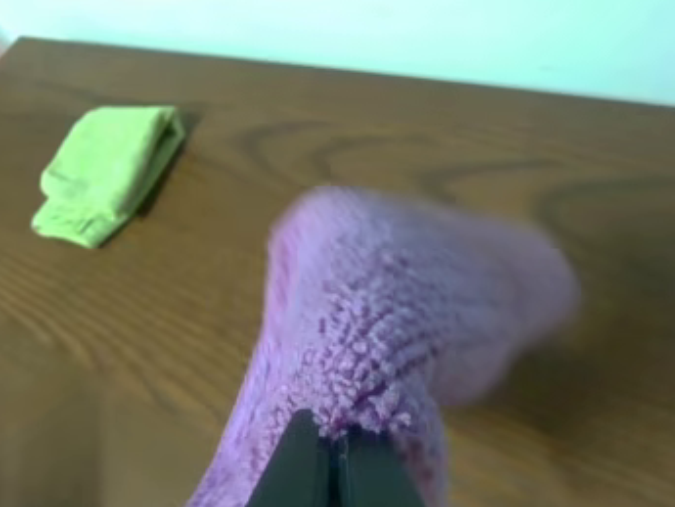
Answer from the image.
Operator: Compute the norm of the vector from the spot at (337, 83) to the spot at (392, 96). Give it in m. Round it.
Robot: 0.07 m.
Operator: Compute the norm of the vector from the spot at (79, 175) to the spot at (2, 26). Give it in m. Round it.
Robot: 0.60 m.
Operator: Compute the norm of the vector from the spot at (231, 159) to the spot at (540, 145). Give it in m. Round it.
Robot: 0.28 m.
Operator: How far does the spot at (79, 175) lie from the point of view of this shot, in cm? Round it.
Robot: 61 cm.
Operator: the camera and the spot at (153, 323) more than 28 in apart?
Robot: No.
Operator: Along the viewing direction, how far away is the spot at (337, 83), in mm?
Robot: 609 mm.
